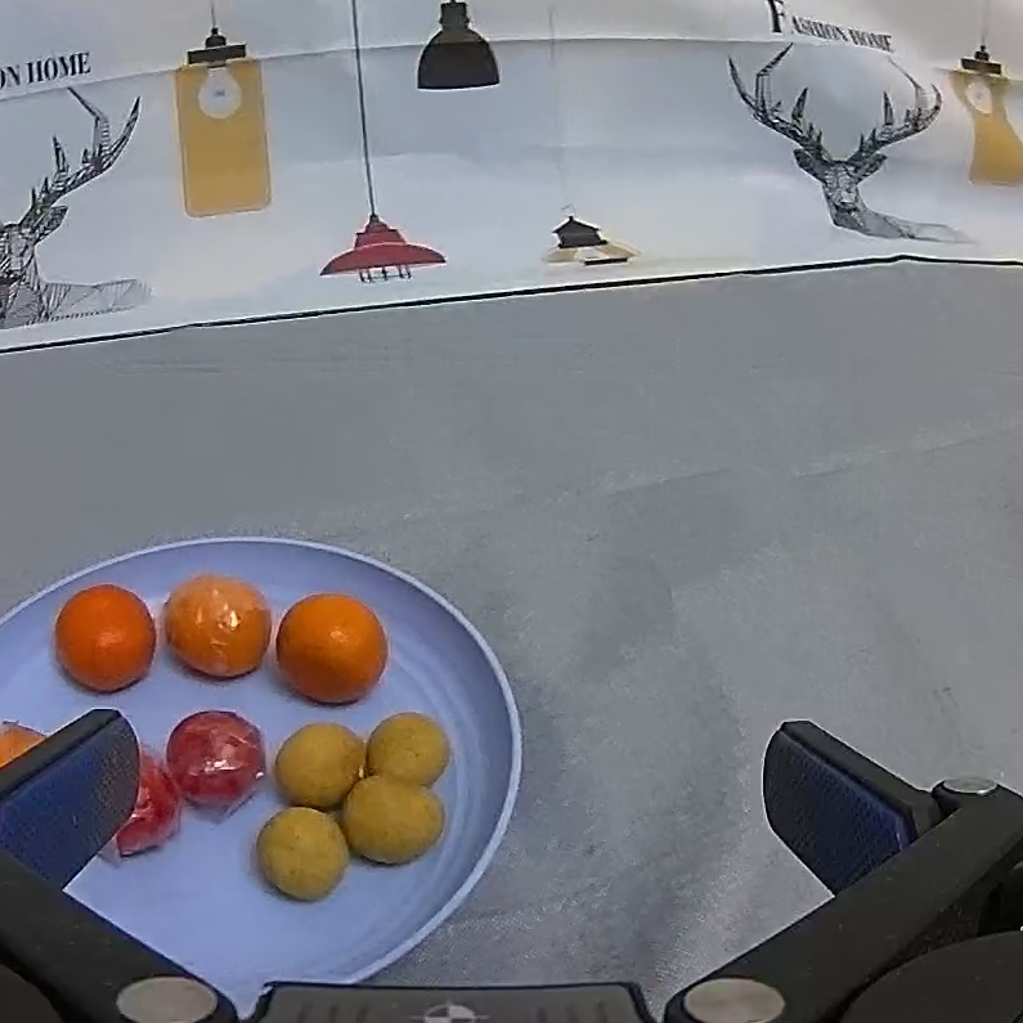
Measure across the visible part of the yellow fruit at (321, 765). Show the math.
Real size ≈ 2.7 cm
Edge pixels: (274, 765), (363, 765)
Size in pixels = 363 - 274 = 89 px
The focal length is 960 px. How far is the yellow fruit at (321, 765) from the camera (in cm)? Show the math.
Distance = focal length · real size / size in pixels = 960 · 2.7 / 89 = 29.1 cm
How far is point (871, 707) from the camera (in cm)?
30.9
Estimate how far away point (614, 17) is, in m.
0.612
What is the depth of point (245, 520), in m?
0.408
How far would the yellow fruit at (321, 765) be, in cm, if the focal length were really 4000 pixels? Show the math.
Distance = focal length · real size / size in pixels = 4000 · 2.7 / 89 = 121.3 cm
